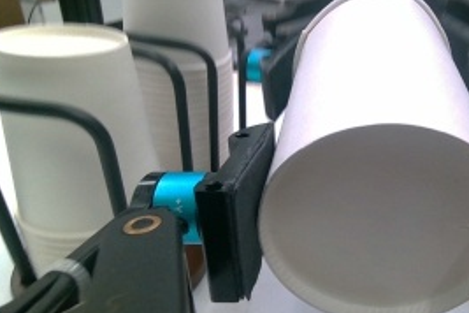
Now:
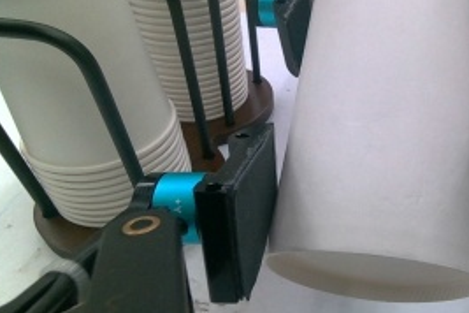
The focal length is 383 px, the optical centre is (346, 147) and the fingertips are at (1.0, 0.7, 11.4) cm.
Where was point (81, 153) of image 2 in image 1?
[76, 220]
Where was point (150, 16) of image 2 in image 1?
[155, 95]
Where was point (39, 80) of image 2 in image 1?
[51, 152]
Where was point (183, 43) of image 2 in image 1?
[183, 118]
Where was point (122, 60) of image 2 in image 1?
[128, 135]
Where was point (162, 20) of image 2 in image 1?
[166, 98]
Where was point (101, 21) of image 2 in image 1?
[116, 102]
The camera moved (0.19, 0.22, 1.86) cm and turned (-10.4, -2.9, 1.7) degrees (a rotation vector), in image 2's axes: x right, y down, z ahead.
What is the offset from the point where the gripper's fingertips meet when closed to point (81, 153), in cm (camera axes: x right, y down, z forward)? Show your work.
In image 1: (76, 220)
Lens distortion: small
Without the rotation = (76, 220) rotated by (10.4, 2.9, -1.7) degrees = (110, 156)
Disparity in x = 110 - 81 = 29 px
Pixels from centre = 110 - 346 = -236 px
Depth = (focal length · move right - pixels from centre · move ahead) / disparity = (383 · 0.19 - (-236) · 1.86) / 29 = (72.77 - (-438.96)) / 29 = 511.73 / 29 = 17.6 cm
Right of the camera ≈ -12.3 cm
Down from the camera ≈ 0.3 cm
Offset = (right, down, depth) - fingertips = (-12.3, 0.3, 17.6) - (1.0, 0.7, 11.4) = (-13.3, -0.4, 6.2) cm
Between the fingers? no
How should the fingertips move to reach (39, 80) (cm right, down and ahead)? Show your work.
In image 1: (51, 152)
Lens distortion: small
Without the rotation = (51, 152) rotated by (10.4, 2.9, -1.7) degrees = (77, 91)
Disparity in x = 77 - 39 = 38 px
Pixels from centre = 77 - 346 = -269 px
Depth = (focal length · move right - pixels from centre · move ahead) / disparity = (383 · 0.19 - (-269) · 1.86) / 38 = (72.77 - (-500.34)) / 38 = 573.11 / 38 = 15.1 cm
Right of the camera ≈ -12.3 cm
Down from the camera ≈ -2.7 cm
Offset = (right, down, depth) - fingertips = (-12.3, -2.7, 15.1) - (1.0, 0.7, 11.4) = (-13.3, -3.4, 3.7) cm
Between the fingers? no
